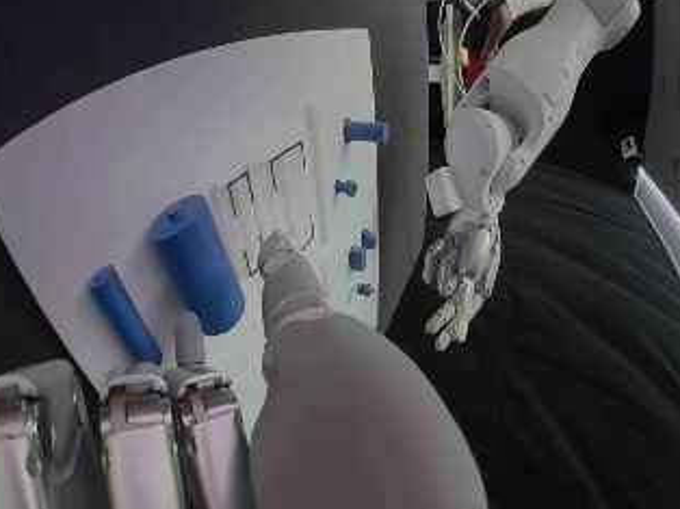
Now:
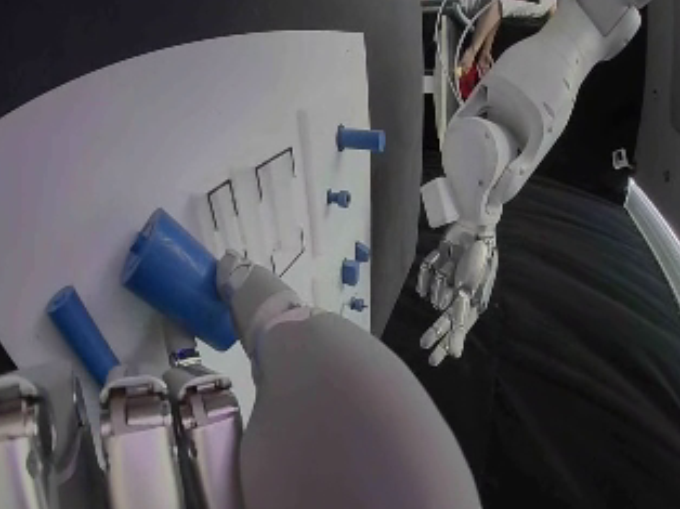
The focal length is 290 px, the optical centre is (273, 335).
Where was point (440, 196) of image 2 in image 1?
[444, 185]
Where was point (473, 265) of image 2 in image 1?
[476, 252]
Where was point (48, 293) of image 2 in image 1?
[90, 271]
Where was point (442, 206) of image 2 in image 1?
[446, 195]
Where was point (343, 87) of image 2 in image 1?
[349, 82]
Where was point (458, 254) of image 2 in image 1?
[462, 242]
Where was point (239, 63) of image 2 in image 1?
[253, 65]
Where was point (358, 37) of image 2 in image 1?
[363, 33]
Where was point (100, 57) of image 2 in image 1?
[131, 63]
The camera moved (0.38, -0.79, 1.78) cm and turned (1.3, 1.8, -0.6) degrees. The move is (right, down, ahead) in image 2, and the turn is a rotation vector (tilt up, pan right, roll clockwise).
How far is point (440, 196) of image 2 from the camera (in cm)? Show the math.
Match in image 1: (444, 185)
Lens distortion: too large to triangulate
Depth ≈ 30.1 cm
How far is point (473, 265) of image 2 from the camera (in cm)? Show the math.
Match in image 1: (476, 252)
Lens distortion: too large to triangulate
Depth ≈ 32.6 cm
